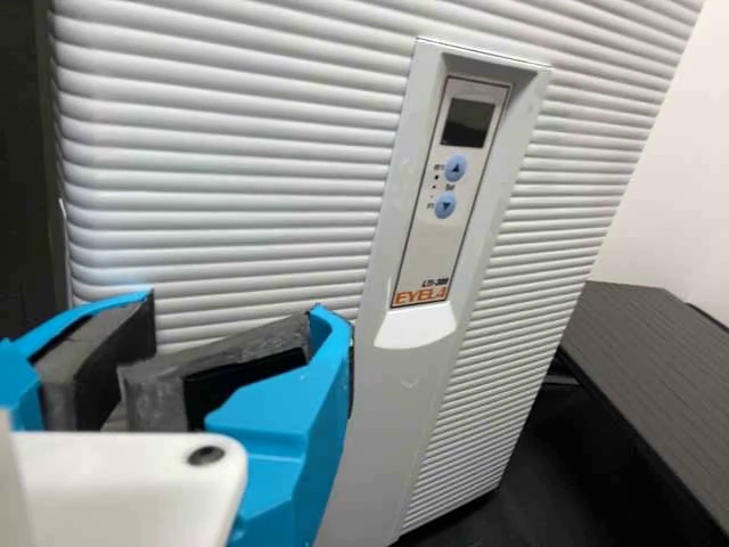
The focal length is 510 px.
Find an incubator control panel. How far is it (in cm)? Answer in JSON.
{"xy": [424, 244], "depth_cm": 25.2}
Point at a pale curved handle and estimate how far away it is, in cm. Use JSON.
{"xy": [416, 326], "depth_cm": 27.6}
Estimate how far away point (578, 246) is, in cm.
32.1
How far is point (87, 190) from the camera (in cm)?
17.0
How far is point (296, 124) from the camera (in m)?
0.189
